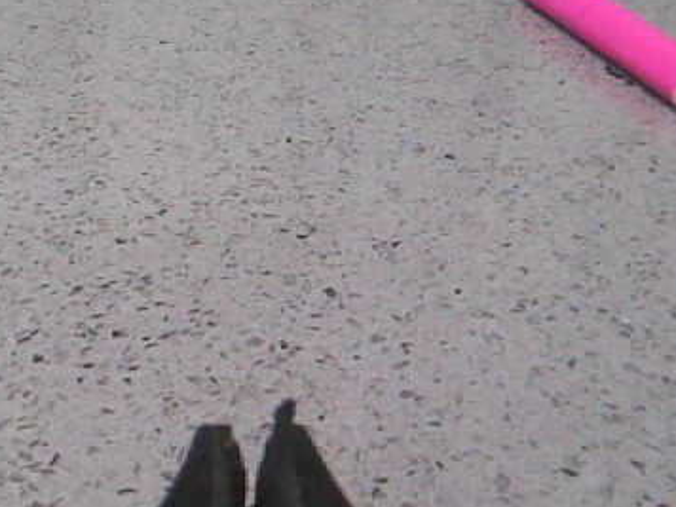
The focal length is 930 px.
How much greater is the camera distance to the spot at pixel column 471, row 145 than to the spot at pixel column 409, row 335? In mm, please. 70
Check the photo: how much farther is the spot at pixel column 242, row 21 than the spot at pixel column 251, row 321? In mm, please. 139
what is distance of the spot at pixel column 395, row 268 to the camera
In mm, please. 228
